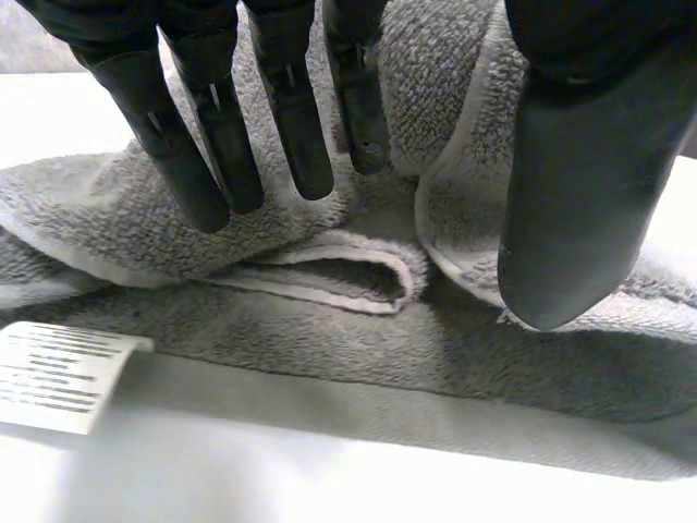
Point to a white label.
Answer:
(60, 376)

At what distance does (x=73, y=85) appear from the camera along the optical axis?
56.1 centimetres

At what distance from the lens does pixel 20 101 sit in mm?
473
